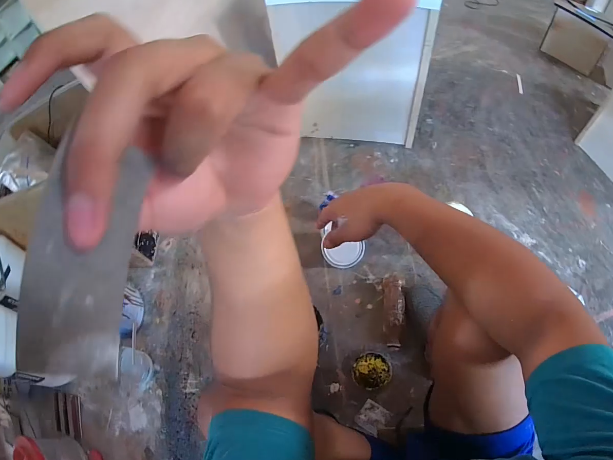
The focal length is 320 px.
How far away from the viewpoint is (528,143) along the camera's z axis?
100.4cm

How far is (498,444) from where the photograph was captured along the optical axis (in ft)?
0.965

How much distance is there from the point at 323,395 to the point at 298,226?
1.669 feet

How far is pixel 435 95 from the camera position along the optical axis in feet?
3.734

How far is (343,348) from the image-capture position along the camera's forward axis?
30.30 inches

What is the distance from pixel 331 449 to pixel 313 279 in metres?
0.512

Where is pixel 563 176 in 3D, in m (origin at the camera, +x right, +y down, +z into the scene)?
(0.973, -0.245, 0.918)

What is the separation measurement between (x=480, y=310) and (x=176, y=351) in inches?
22.86

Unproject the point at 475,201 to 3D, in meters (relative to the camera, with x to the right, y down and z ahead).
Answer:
(0.534, -0.104, 0.909)

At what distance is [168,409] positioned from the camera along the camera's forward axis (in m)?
0.510

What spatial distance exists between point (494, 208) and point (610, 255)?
0.517 metres

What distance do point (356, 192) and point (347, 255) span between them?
378 mm

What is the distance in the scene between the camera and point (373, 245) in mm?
890

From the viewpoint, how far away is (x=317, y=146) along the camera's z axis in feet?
3.638

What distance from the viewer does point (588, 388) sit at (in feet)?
0.470

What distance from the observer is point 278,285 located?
23.5 cm

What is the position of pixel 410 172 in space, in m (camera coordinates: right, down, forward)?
(0.333, -0.195, 0.988)
